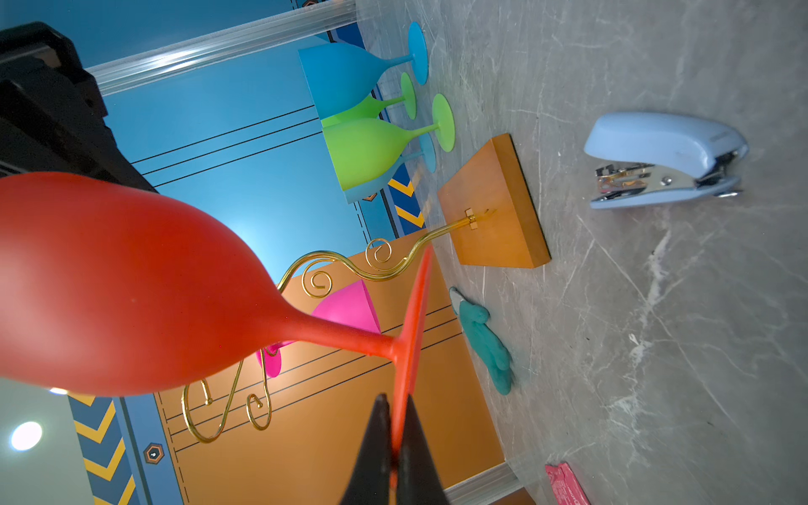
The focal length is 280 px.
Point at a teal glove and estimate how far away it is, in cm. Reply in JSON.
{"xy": [486, 344], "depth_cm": 49.0}
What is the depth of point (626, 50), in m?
0.15
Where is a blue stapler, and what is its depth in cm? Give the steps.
Location: (680, 151)
Edge pixels: (662, 114), (672, 202)
Span in pixels = sqrt((672 - 662)**2 + (202 - 114)**2) = 89 px
Physical span ~ 3.8 cm
Depth = focal length * physical span / span in pixels = 280 * 3.8 / 89 = 12.0 cm
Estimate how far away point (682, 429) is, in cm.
18.9
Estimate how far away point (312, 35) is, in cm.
77.8
